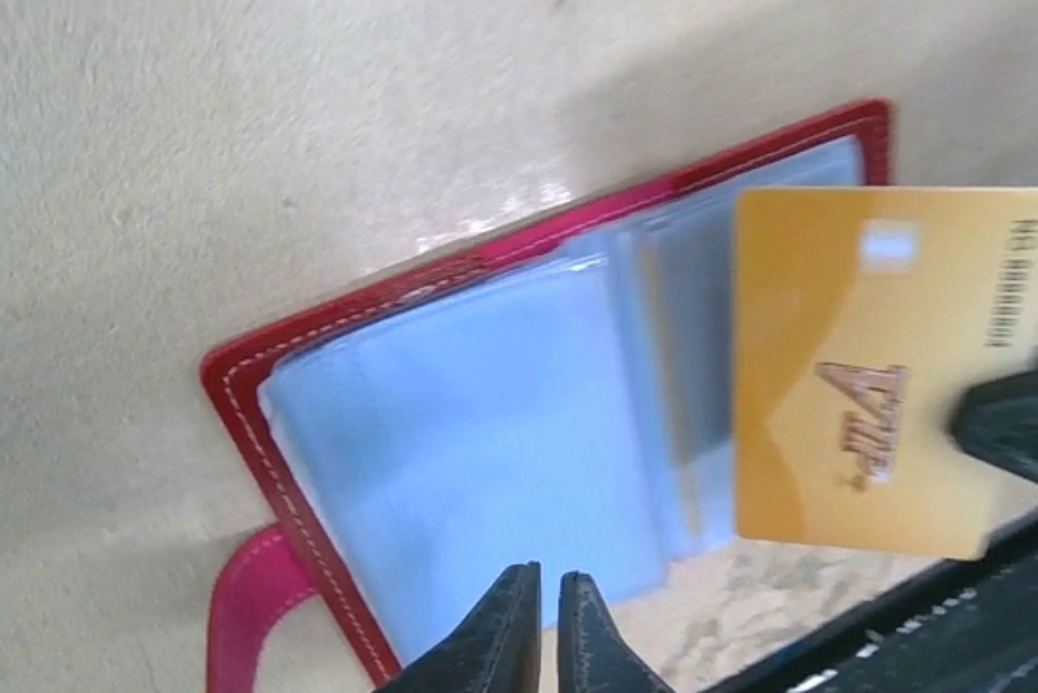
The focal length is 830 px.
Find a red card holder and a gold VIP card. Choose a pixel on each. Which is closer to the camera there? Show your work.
Red card holder: at (256, 596), depth ≈ 17.6 cm
Gold VIP card: at (895, 279), depth ≈ 14.8 cm
Comparison: 14.8 < 17.6
Closer: gold VIP card
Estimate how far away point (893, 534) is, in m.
0.18
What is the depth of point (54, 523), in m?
0.15
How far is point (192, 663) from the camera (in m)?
0.18
